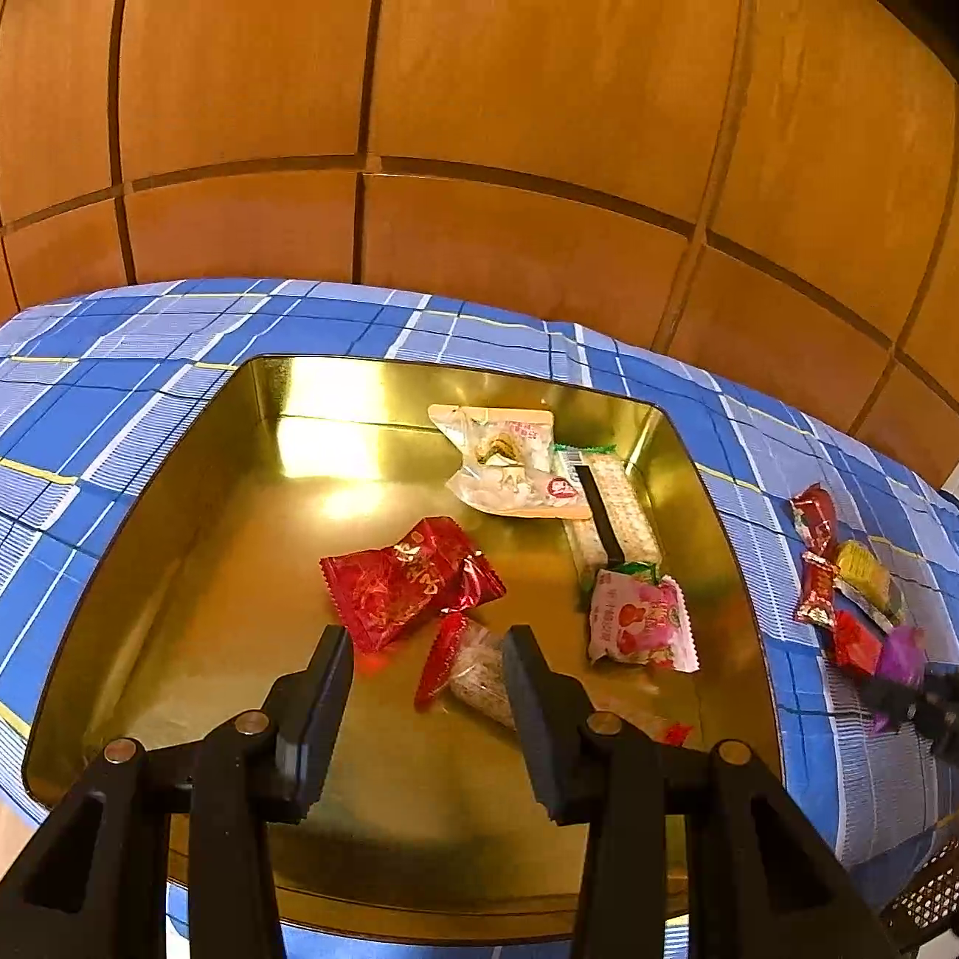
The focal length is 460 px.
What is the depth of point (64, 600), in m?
0.19
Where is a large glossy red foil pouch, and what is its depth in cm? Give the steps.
Pixel: (434, 571)
Endpoints: (338, 610), (477, 547)
Apparent span = √((477 - 338)² + (610 - 547)²) = 153 px
Physical span ≈ 6.9 cm
Distance from the camera = focal length · physical span / apparent span = 460 · 6.9 / 153 = 20.7 cm
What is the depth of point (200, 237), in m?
0.48
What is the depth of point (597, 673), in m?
0.20
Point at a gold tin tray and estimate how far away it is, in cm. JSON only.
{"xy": [426, 840], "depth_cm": 14.1}
